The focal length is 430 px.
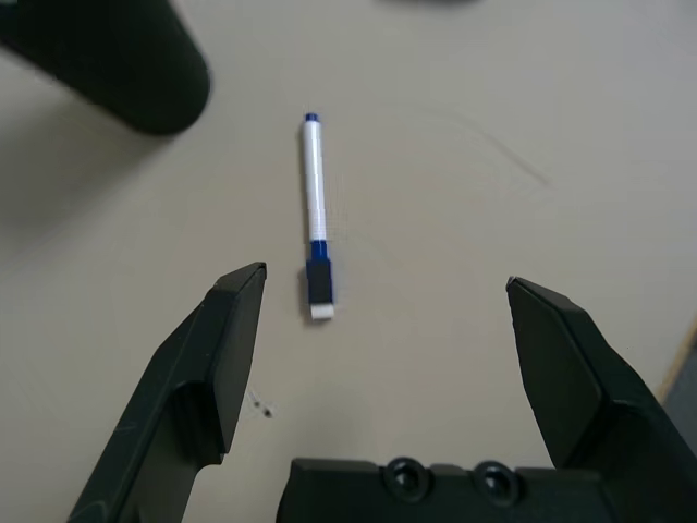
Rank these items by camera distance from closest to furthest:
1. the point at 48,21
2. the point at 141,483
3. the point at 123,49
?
the point at 141,483
the point at 48,21
the point at 123,49

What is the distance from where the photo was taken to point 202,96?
241mm

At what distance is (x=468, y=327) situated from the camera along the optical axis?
227 millimetres

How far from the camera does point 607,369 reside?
0.081 meters

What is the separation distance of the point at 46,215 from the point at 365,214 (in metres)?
0.183

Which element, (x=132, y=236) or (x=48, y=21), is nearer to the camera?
(x=48, y=21)

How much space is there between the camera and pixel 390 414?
0.732 feet

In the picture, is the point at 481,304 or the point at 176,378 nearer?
the point at 176,378

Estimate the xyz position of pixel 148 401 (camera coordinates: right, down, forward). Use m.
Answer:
(-0.035, 0.024, 0.074)

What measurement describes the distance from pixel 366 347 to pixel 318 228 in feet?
0.225

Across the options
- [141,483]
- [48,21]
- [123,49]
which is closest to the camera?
[141,483]

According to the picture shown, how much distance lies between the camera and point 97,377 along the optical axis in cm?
23.1

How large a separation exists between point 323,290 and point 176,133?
4.95 inches

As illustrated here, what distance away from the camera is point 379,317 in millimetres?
229

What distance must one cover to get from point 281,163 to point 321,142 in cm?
2.6

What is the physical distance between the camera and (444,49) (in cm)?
24.6

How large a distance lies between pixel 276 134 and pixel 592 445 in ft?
0.704

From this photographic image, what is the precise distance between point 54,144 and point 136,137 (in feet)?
0.160

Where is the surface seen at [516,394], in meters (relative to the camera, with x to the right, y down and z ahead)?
(0.087, 0.068, 0.221)

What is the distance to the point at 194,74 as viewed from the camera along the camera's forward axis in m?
0.230

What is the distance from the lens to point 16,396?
232mm

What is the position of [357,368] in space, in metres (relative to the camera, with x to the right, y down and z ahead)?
(0.005, 0.055, 0.227)

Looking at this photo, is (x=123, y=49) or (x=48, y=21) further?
(x=123, y=49)
